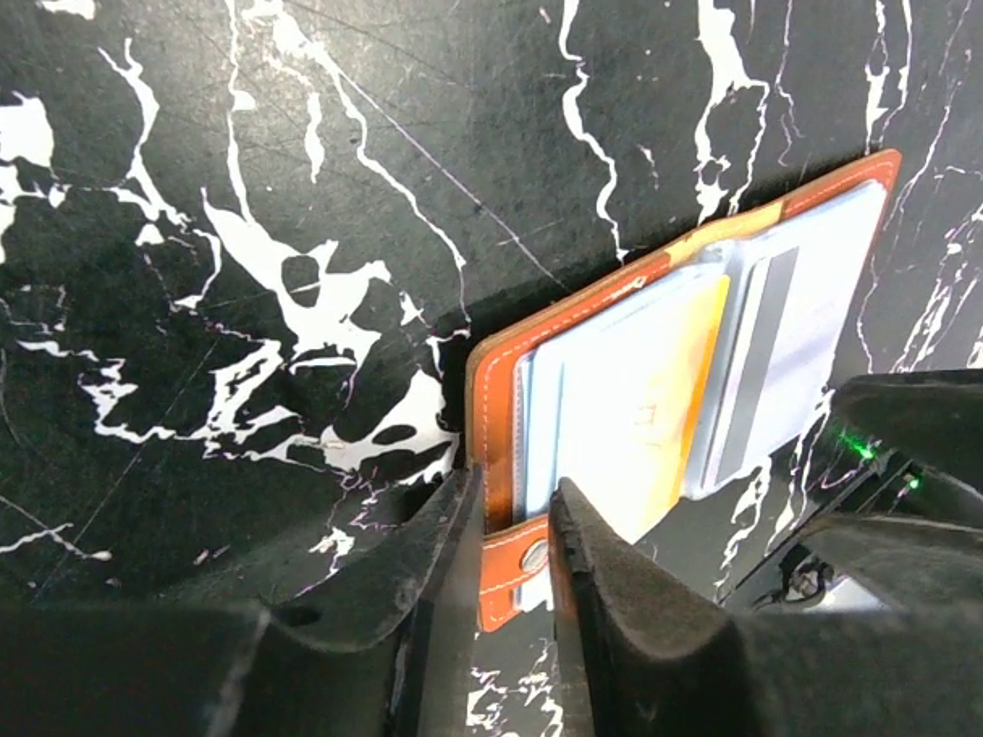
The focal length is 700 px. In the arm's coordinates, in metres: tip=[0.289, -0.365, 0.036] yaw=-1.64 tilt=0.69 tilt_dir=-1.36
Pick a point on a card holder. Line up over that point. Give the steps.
Card holder: at (493, 408)
Spot straight below the gripper: (489, 457)
Offset right in the picture ≈ 0.002 m
Offset up in the picture ≈ 0.013 m
Picture right, in the arm's axes = (cos(yaw), sin(yaw)) = (cos(-1.64), sin(-1.64)) = (-0.069, -0.998)
Picture up, in the arm's axes = (-sin(yaw), cos(yaw)) = (0.998, -0.069)
Move = offset right * picture right + offset up * picture up = 0.002 * (-0.069, -0.998) + 0.013 * (0.998, -0.069) = (0.013, -0.003) m
Target = tip + move = (0.289, -0.365) + (0.013, -0.003) = (0.302, -0.368) m
Distance to move = sqrt(0.013^2 + (-0.003)^2) = 0.013 m
Already lined up (within 0.02 m)? 0.013 < 0.02, so yes
